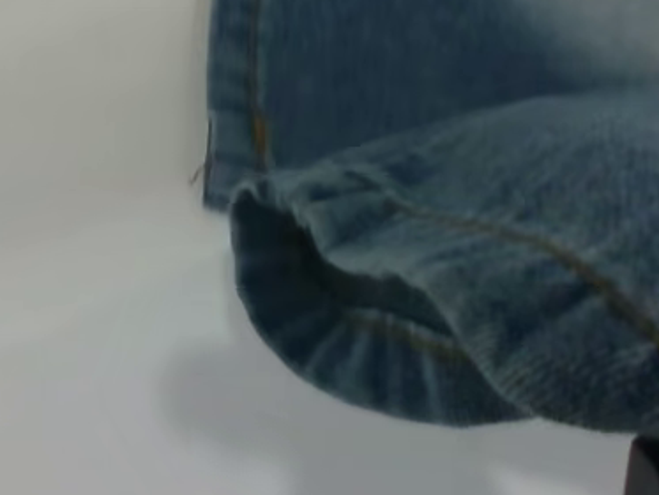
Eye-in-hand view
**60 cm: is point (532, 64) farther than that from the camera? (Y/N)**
N

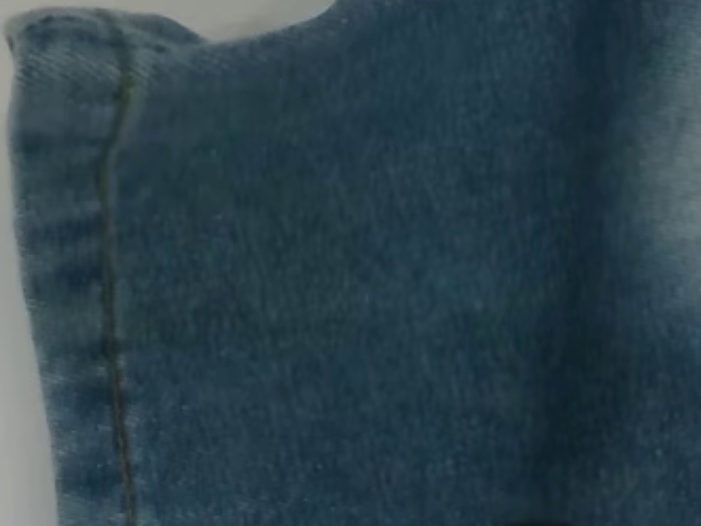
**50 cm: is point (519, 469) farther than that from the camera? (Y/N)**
N

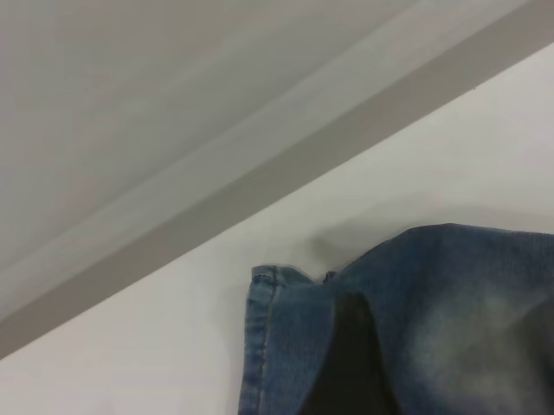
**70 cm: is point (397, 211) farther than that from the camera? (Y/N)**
N

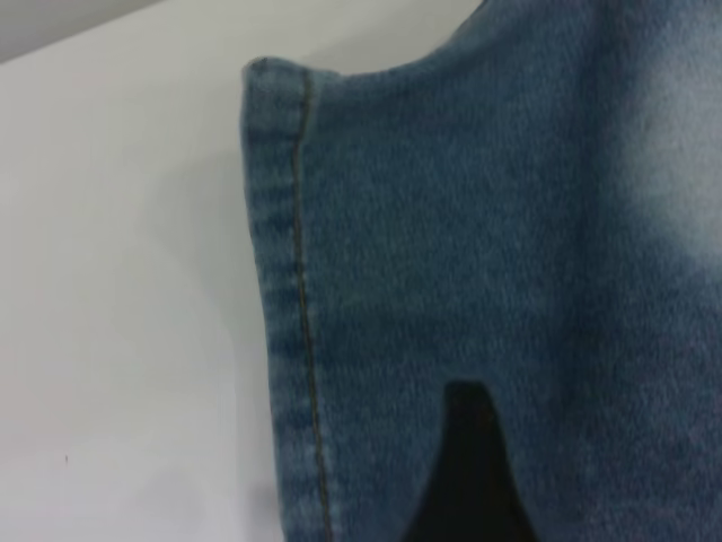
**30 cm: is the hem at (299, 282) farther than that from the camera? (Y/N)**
N

